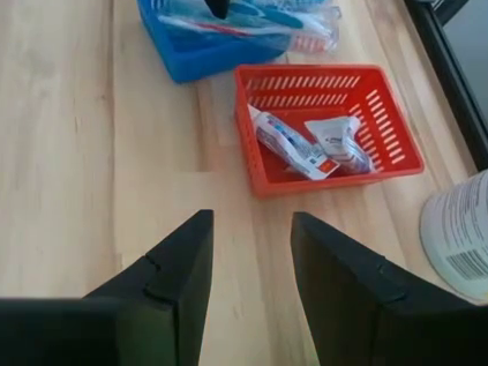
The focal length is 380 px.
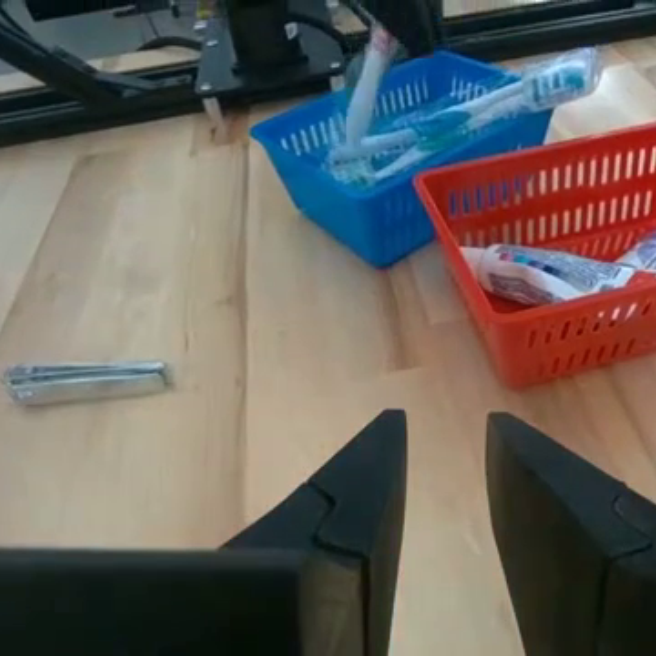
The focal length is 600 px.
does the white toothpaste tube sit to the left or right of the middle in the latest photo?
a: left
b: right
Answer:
b
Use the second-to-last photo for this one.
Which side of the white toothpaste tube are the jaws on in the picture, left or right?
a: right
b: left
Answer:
b
